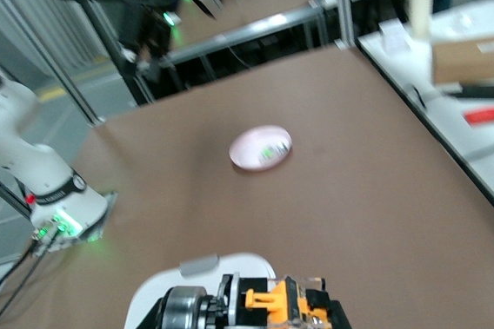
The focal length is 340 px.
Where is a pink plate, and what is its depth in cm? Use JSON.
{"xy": [263, 147], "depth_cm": 100.6}
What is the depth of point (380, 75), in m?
1.15
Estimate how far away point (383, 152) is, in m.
0.86
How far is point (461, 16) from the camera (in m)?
1.31
